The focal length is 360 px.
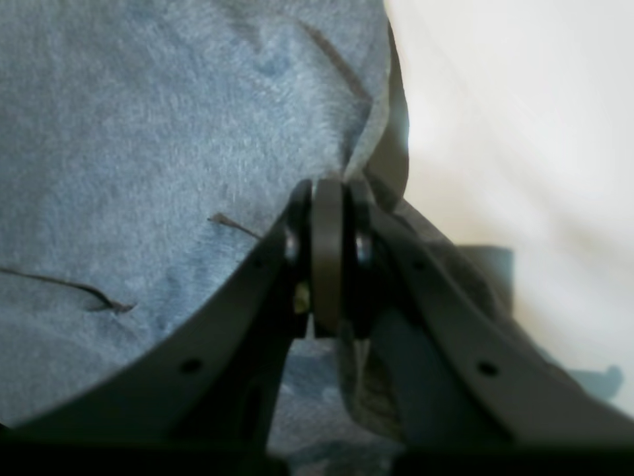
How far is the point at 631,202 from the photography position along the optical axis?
0.496 feet

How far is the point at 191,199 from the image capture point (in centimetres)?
22.7

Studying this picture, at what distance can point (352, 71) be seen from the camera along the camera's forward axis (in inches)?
6.60

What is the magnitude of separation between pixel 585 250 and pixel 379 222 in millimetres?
125

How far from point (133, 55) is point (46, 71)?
0.261 ft

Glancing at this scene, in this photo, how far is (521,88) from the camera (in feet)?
0.526

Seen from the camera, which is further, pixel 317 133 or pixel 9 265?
pixel 9 265

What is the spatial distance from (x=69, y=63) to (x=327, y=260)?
0.257 meters

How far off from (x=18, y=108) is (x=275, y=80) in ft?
0.708

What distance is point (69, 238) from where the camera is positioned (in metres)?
0.268

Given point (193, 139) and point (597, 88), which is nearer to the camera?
point (597, 88)

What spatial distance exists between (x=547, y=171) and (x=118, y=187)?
0.251 m

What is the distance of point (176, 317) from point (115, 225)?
0.251 ft

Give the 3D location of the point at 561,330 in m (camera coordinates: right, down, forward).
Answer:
(0.119, 0.045, 0.168)

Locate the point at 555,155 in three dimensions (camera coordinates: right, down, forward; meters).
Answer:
(0.109, -0.038, 0.159)

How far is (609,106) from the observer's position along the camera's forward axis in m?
0.149

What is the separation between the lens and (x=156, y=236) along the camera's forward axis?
24.0 centimetres

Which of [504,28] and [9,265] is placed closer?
[504,28]

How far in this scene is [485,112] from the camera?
0.167 meters

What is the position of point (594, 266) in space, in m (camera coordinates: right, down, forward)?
(0.129, 0.013, 0.160)

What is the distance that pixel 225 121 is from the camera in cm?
20.8
